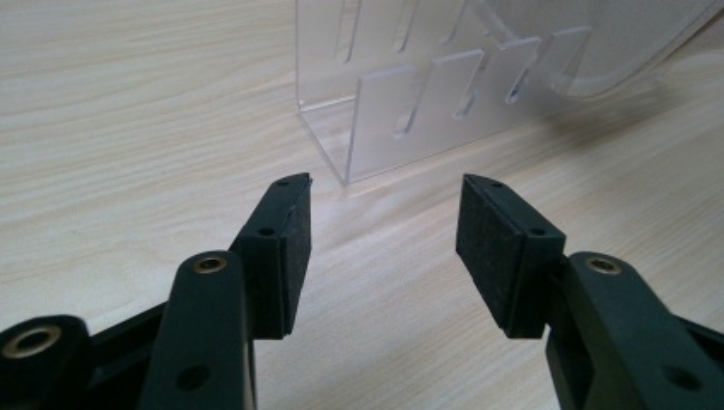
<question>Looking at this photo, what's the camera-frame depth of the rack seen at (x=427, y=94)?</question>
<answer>17.3 centimetres</answer>
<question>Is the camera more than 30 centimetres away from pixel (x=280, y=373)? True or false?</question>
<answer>False</answer>
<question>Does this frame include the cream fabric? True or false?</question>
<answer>False</answer>
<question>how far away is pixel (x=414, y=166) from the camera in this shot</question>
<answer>21.5 centimetres</answer>
